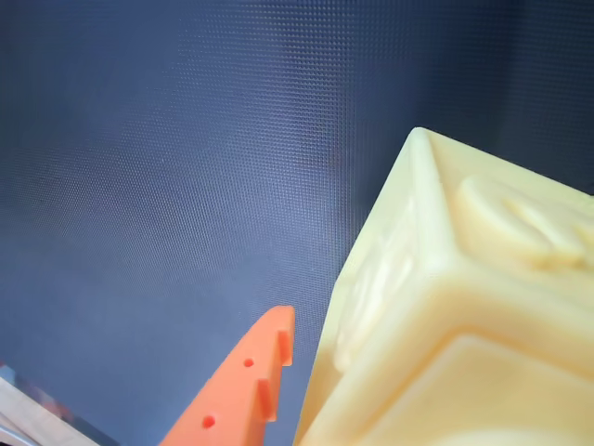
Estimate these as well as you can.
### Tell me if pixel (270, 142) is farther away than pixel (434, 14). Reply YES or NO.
YES.

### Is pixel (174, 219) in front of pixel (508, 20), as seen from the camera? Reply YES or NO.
NO.

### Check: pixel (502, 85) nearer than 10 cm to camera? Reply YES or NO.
NO.

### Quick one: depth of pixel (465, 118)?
Approximately 14.1 cm.

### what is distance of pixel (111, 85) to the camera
Approximately 18.8 cm.

